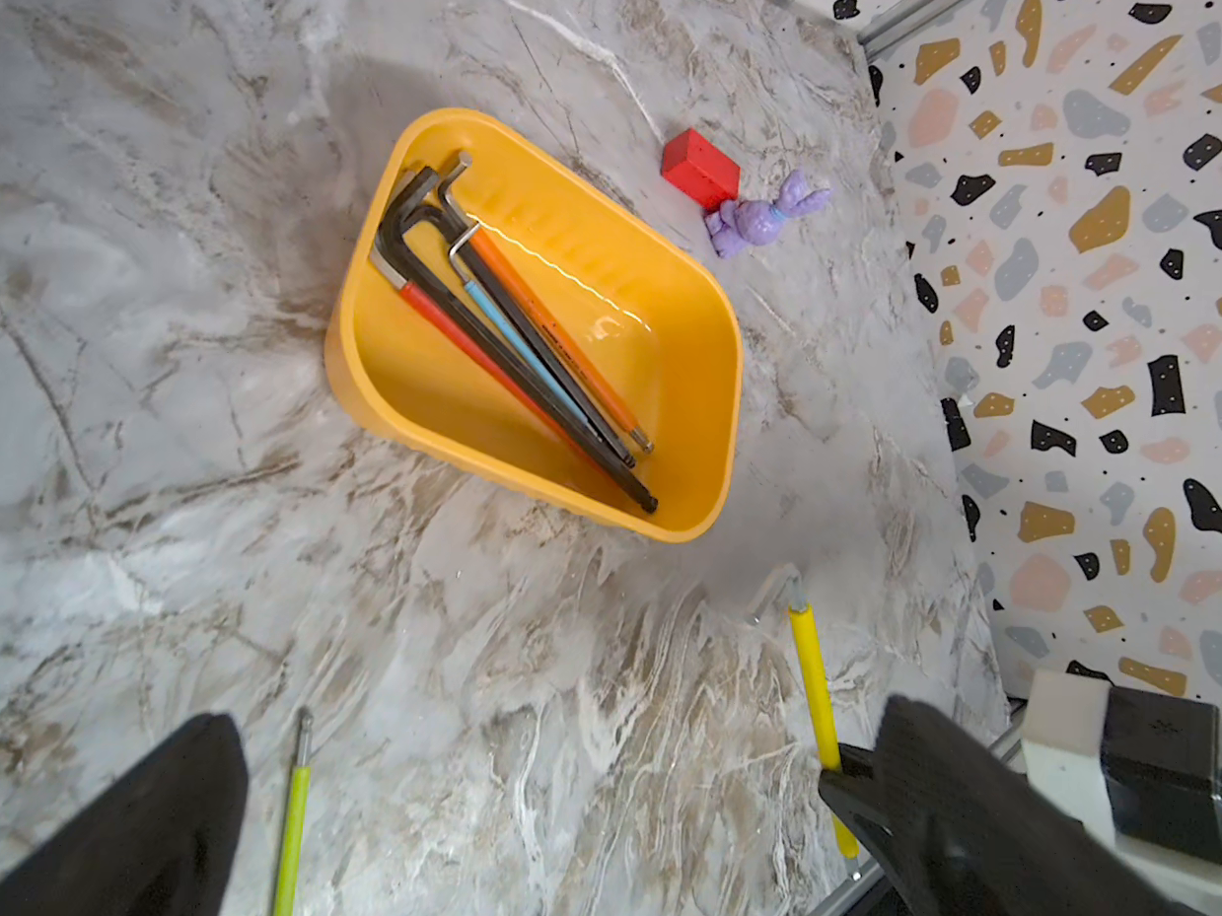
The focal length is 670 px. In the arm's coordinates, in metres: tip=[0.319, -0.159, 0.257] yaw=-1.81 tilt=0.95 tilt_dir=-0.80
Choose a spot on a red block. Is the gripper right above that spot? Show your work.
Red block: at (701, 171)
Where the gripper would land: (224, 637)
Offset right in the picture ≈ 0.276 m
Offset up in the picture ≈ 0.291 m
Picture right, in the arm's axes = (cos(yaw), sin(yaw)) = (cos(-1.81), sin(-1.81)) = (-0.237, -0.972)
Picture up, in the arm's axes = (-sin(yaw), cos(yaw)) = (0.972, -0.237)
Move = offset right × picture right + offset up × picture up = 0.276 × (-0.237, -0.972) + 0.291 × (0.972, -0.237) = (0.217, -0.337) m
New position = tip + move = (0.319, -0.159) + (0.217, -0.337) = (0.536, -0.496) m
Distance to move = √(0.217² + (-0.337)²) = 0.401 m
Lined up (within 0.02 m)? 0.401 ≥ 0.02, so no
